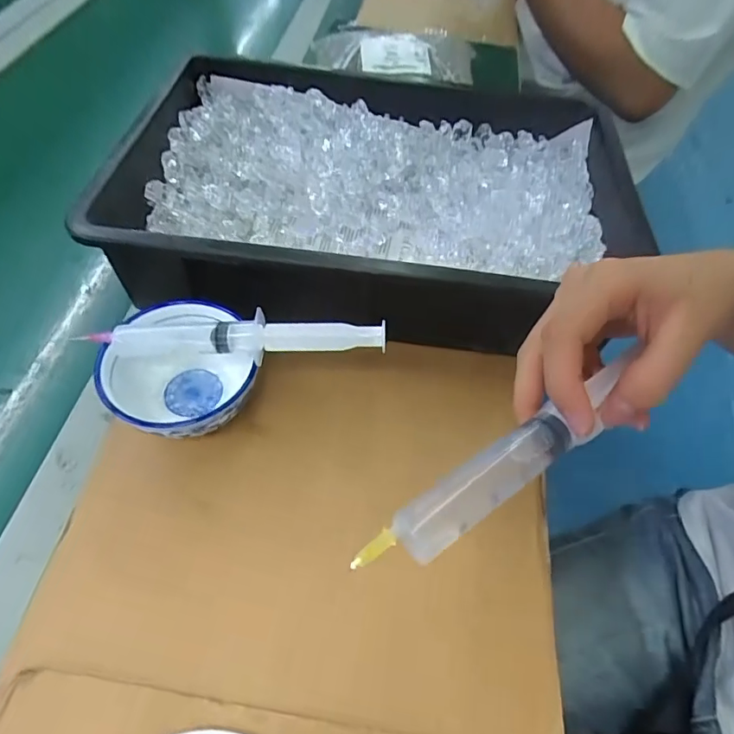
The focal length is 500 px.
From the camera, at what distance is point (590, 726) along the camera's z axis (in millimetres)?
383

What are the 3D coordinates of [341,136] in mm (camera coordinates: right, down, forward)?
(-25, -225, 490)

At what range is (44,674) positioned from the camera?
26.8 cm

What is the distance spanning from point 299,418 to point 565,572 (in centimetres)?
25.8

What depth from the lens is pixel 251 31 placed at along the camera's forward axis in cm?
122.5

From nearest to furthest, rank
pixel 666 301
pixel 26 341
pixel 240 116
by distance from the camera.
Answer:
pixel 666 301, pixel 240 116, pixel 26 341

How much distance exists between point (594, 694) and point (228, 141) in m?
0.562

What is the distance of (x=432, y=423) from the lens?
1.261 feet

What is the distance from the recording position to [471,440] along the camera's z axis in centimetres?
37.9

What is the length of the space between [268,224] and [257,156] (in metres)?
0.068

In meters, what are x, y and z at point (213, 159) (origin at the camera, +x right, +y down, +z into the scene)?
(-0.142, -0.194, 0.470)

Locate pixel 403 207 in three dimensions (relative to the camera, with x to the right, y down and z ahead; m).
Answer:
(0.037, -0.160, 0.503)

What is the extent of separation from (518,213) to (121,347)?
1.154 feet

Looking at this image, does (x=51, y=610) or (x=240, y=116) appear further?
(x=240, y=116)

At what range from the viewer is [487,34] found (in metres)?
1.004

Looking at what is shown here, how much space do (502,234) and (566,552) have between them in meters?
0.283

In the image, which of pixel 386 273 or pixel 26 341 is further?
pixel 26 341

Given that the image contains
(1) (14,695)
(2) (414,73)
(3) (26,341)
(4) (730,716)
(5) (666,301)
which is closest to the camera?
(5) (666,301)

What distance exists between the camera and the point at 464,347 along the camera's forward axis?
41.2 centimetres

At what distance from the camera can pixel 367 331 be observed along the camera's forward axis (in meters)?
0.325

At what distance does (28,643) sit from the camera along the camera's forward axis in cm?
27.3

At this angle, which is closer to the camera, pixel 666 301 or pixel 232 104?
pixel 666 301

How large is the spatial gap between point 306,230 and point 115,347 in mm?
214
